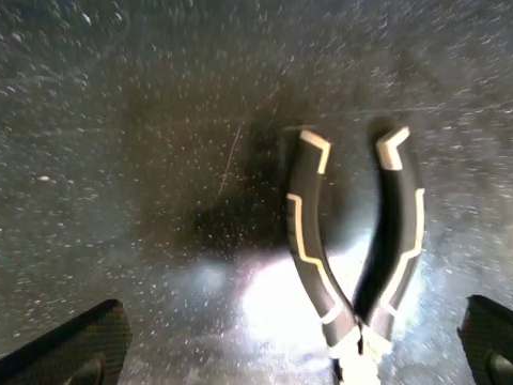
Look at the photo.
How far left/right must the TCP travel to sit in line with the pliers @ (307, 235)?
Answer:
0.5 cm right.
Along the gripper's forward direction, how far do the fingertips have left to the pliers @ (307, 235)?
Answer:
4.8 cm.
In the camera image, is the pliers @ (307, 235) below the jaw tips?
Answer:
No.
